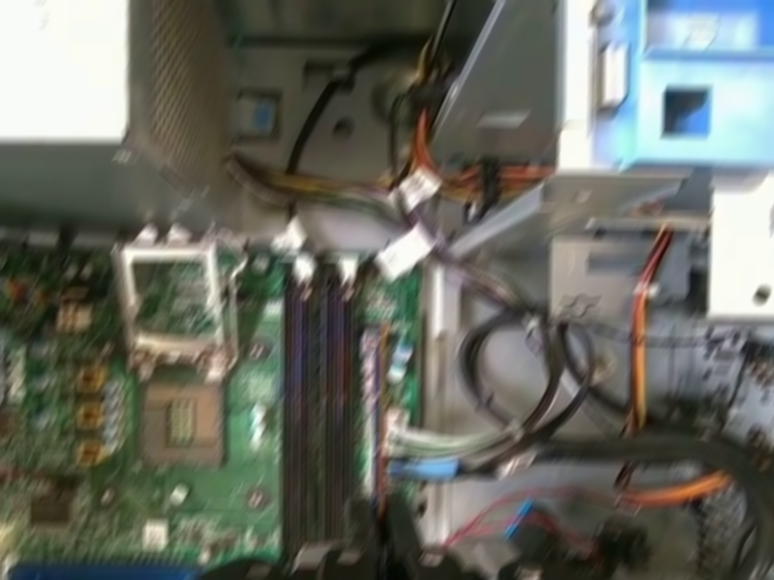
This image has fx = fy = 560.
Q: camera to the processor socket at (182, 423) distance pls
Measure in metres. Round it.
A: 0.28 m
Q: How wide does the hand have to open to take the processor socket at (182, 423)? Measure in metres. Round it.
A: 0.04 m
